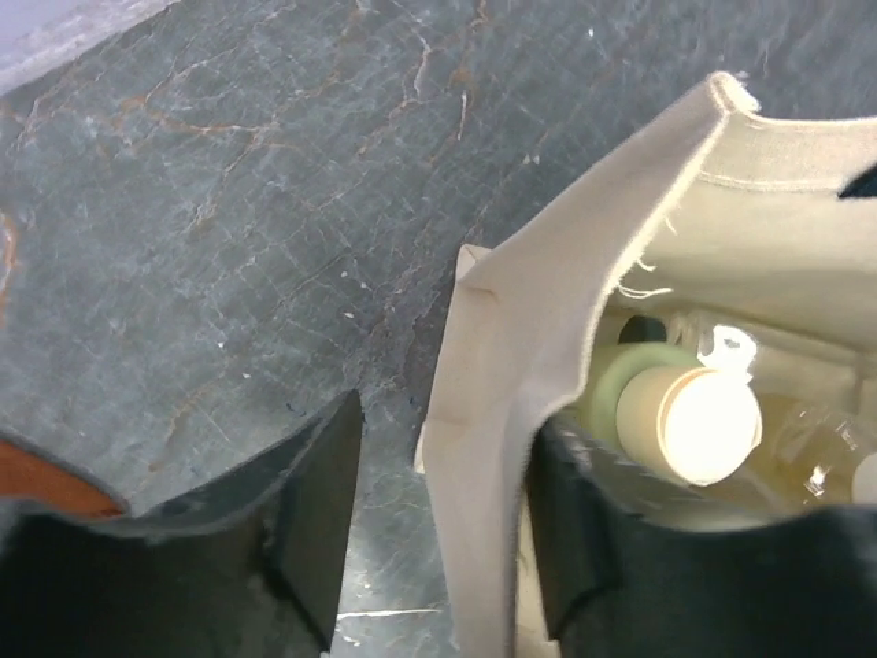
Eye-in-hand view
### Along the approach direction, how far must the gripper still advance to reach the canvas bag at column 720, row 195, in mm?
Around 42 mm to go.

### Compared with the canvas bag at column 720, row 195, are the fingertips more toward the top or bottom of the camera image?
The fingertips are nearer the bottom of the camera image than the canvas bag at column 720, row 195.

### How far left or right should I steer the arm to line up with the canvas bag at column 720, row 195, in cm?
7.9 cm to the right, more or less.

